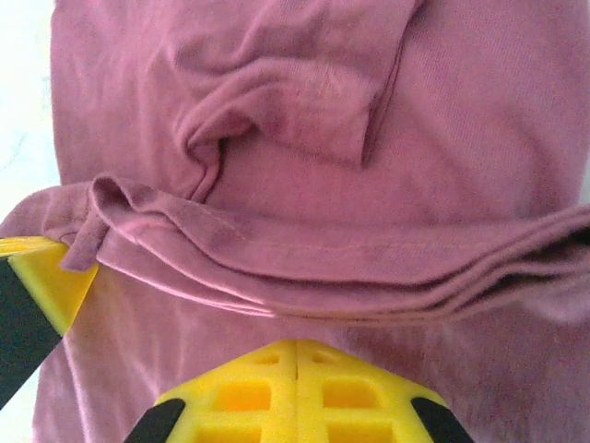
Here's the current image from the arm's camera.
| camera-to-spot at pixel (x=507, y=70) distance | 8.4 centimetres |
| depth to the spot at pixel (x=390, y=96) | 9.7 centimetres |
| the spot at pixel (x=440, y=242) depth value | 8.6 centimetres |
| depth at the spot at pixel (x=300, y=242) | 10.3 centimetres |
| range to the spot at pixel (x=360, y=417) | 5.8 centimetres |
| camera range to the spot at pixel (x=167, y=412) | 6.0 centimetres |
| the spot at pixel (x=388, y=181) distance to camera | 10.0 centimetres |
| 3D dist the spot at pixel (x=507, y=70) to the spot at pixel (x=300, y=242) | 6.6 centimetres |
